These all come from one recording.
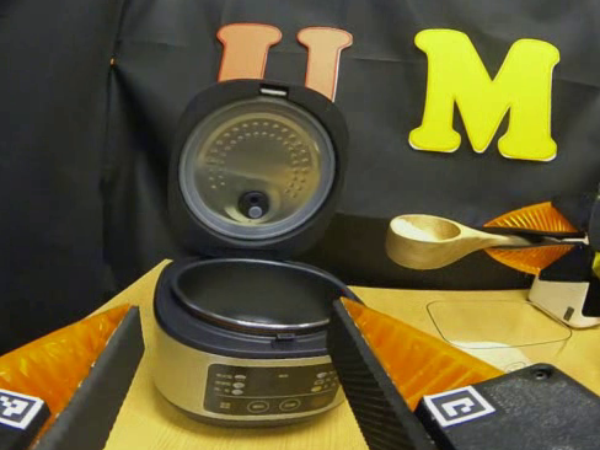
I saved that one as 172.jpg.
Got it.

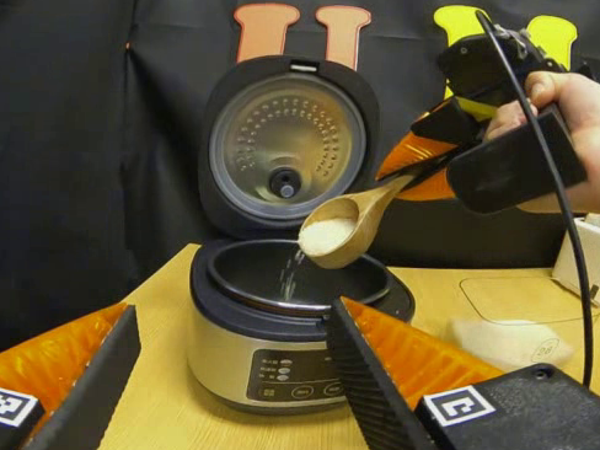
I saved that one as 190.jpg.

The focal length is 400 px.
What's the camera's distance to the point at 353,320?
approximately 5.7 inches
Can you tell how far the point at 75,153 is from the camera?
approximately 29.8 inches
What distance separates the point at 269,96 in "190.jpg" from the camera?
approximately 16.2 inches
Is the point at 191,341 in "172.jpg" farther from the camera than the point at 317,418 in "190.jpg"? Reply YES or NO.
NO
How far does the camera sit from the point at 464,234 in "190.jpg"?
approximately 31.4 inches
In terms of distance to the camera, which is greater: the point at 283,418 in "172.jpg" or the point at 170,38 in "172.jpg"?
the point at 170,38 in "172.jpg"
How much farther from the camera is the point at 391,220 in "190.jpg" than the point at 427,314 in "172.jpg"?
4.4 inches
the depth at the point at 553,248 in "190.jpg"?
approximately 30.3 inches
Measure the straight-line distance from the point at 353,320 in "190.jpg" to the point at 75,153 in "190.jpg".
approximately 32.8 inches
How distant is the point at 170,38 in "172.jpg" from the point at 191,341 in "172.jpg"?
approximately 32.1 inches
